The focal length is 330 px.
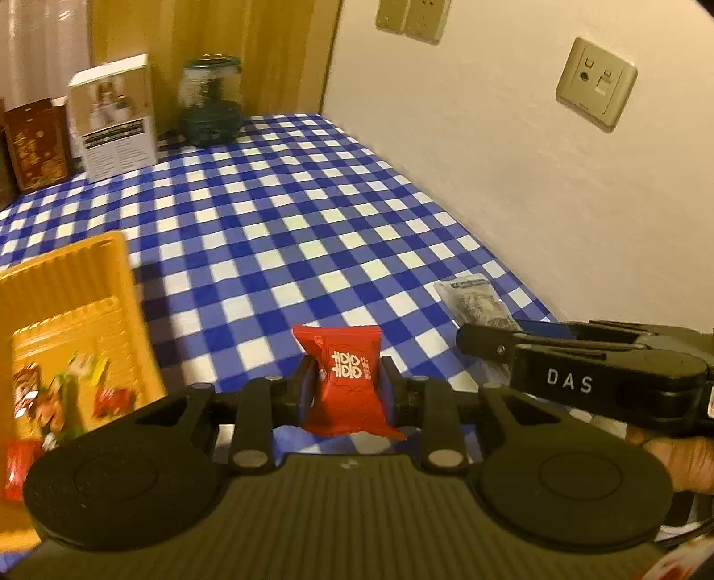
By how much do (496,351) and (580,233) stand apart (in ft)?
0.926

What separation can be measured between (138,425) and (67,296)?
316 mm

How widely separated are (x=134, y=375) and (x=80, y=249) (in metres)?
0.140

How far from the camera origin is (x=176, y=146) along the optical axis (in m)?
0.528

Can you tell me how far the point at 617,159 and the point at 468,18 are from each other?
0.936 ft

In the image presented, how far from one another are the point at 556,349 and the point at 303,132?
642mm

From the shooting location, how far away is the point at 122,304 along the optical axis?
25.7 centimetres

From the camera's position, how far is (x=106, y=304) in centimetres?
28.8

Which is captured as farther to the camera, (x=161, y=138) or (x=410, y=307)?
(x=161, y=138)

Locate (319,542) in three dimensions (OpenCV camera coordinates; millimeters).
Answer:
(-4, 40, 40)

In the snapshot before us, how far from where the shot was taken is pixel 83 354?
0.234 meters

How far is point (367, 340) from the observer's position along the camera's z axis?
0.511 feet

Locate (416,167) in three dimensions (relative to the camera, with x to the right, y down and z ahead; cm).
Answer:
(11.8, -19.8, 54.2)

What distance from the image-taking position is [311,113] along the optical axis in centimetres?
72.6

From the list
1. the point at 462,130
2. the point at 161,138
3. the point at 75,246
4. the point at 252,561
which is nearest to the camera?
the point at 252,561

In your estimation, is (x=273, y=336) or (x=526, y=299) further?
(x=526, y=299)

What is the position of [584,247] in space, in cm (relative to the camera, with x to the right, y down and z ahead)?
(28.8, -4.2, 33.0)

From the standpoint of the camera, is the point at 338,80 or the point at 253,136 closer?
the point at 253,136

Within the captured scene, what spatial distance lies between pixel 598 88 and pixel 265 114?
65.2cm

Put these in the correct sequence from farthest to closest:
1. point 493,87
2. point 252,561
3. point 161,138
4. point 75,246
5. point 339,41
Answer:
point 339,41
point 161,138
point 493,87
point 75,246
point 252,561

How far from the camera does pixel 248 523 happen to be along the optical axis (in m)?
0.042

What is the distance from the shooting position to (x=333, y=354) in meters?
0.143

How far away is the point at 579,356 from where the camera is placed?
112mm
